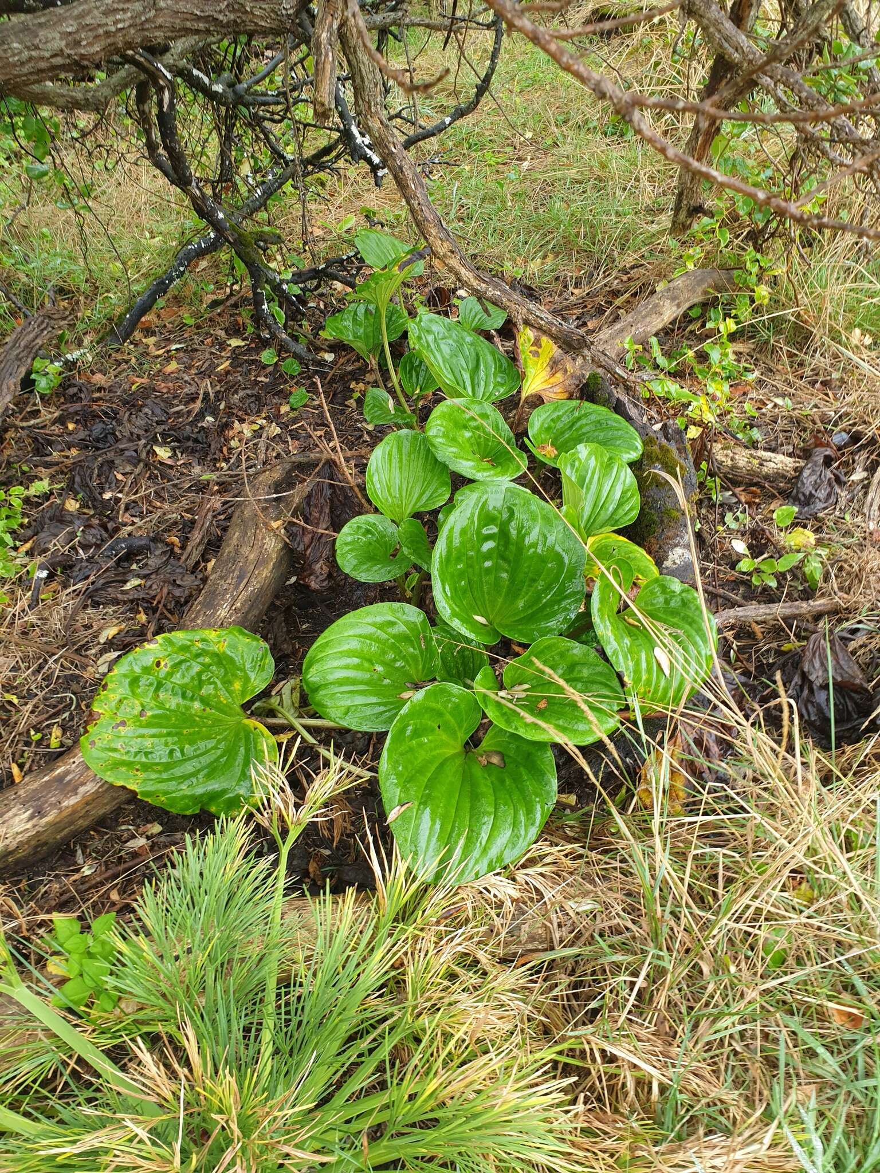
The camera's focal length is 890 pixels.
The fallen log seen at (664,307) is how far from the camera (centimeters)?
199.4 centimeters
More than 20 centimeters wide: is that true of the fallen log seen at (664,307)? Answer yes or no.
no
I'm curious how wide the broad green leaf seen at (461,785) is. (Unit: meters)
0.249 meters
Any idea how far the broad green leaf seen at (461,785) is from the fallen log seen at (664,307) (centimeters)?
127.5 centimeters
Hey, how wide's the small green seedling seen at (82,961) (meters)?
0.109 meters
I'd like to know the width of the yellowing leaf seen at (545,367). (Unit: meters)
0.109 meters
